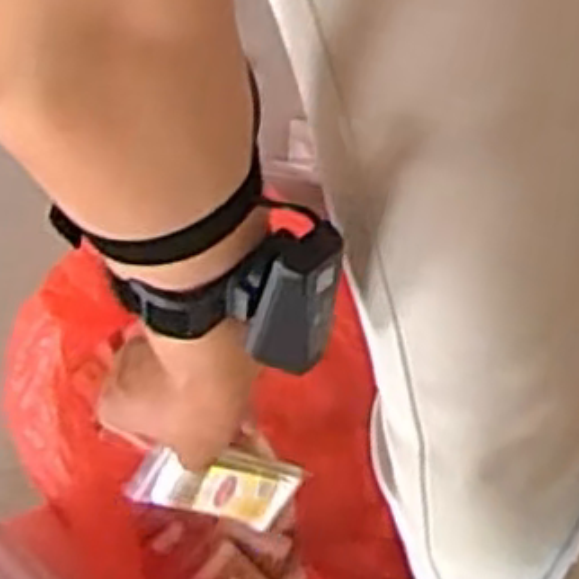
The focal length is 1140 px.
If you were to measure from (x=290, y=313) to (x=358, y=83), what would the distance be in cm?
10.2

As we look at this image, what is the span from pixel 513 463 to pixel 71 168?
229mm

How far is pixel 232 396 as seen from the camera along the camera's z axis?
22.14 inches

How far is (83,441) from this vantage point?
2.573 ft

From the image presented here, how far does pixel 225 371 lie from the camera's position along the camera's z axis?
0.540 meters

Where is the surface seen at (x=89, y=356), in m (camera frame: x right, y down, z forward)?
(-0.155, 0.051, 0.929)

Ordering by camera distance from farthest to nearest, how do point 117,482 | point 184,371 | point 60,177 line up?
point 117,482 → point 184,371 → point 60,177

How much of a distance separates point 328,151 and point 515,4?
4.19 inches

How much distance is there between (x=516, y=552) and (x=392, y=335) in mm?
109

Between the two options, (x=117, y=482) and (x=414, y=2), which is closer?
(x=414, y=2)

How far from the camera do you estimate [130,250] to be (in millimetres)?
469

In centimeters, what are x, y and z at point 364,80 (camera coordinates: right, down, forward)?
(3.1, -8.9, 48.1)

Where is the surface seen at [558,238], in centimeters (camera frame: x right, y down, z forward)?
(12.1, -2.3, 50.6)

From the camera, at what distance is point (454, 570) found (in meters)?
0.518

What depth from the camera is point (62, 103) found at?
0.366 m

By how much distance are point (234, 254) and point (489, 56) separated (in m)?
0.140

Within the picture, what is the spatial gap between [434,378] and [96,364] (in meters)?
0.481

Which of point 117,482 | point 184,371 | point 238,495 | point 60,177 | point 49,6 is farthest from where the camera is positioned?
point 117,482

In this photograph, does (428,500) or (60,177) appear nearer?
(60,177)

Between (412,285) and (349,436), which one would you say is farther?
(349,436)

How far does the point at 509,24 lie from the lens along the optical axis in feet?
1.597

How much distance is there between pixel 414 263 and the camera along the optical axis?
1.611ft

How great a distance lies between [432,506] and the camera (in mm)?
512
